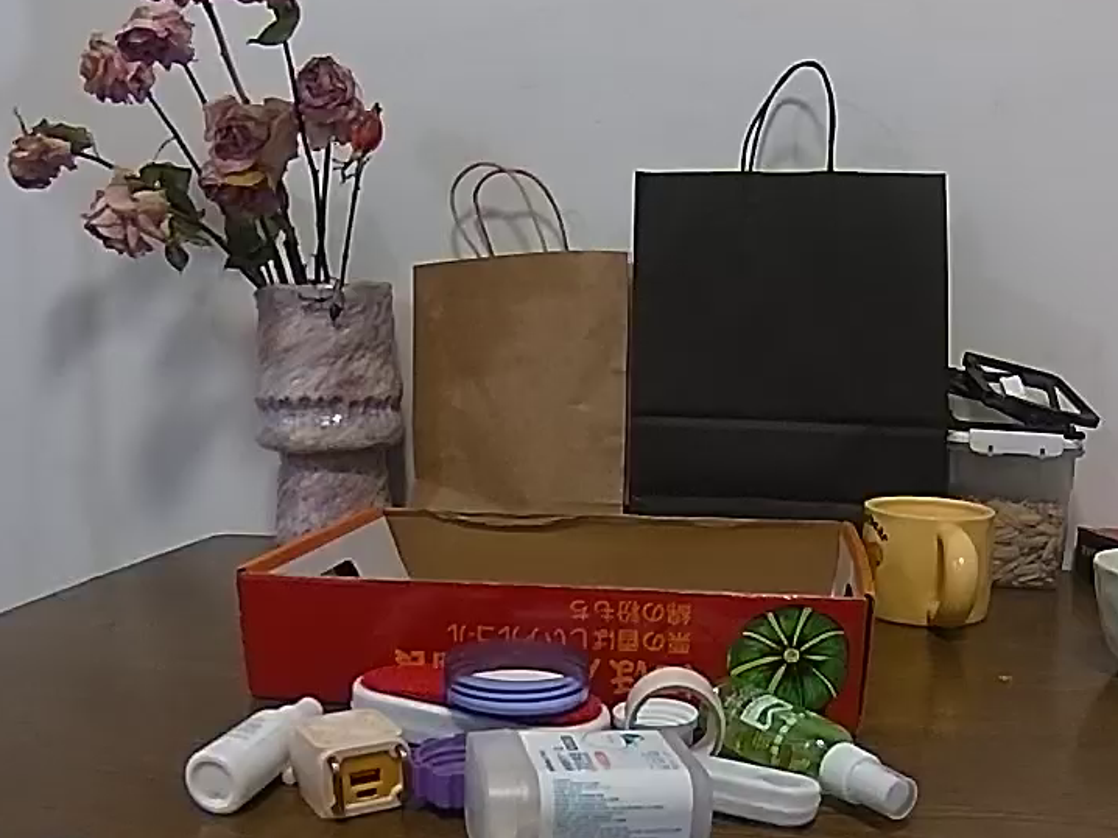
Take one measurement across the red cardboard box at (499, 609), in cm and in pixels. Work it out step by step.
Physical span ≈ 32.8 cm
Opposite edges: (241, 599), (869, 624)
Span in the image = √((869 - 241)² + (624 - 599)²) = 628 px
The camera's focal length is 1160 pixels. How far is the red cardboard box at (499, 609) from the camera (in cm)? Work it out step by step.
Depth = focal length × physical span / span in the image = 1160 × 32.8 / 628 = 60.6 cm
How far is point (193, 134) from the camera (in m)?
1.101
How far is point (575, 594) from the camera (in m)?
0.575
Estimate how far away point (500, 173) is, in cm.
102.9
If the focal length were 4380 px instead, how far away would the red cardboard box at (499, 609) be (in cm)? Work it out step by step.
Depth = focal length × physical span / span in the image = 4380 × 32.8 / 628 = 228.8 cm
